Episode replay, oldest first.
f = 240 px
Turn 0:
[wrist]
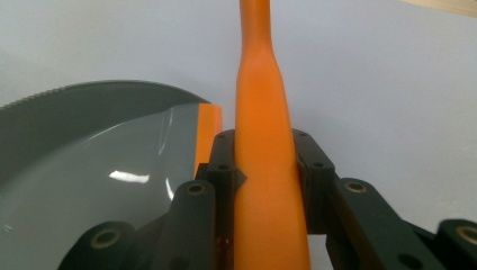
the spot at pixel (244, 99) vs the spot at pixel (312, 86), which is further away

The spot at pixel (312, 86).

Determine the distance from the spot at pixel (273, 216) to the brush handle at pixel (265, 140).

3.0 cm.

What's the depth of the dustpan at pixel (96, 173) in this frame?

14.9 cm.

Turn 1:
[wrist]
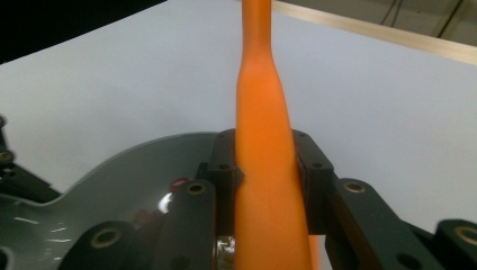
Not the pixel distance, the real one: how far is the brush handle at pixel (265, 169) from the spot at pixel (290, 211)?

1.7 cm.

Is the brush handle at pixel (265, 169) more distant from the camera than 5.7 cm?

Yes.

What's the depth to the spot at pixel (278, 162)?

8.8 cm.

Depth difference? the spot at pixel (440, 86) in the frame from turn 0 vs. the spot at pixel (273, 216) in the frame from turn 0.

12.6 cm.

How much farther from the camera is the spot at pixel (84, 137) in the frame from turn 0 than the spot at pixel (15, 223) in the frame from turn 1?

3.9 cm.

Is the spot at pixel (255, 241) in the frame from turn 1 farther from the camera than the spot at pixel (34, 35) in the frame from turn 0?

No.

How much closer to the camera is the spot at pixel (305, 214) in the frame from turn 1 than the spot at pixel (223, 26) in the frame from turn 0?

17.2 cm.

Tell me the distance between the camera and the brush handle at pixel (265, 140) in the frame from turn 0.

9.5 cm.

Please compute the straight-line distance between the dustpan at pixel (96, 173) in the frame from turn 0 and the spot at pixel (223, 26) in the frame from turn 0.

18.6 cm.

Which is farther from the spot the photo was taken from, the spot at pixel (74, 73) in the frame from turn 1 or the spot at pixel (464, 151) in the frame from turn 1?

The spot at pixel (74, 73) in the frame from turn 1.

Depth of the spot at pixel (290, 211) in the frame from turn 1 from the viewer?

7.6 cm.

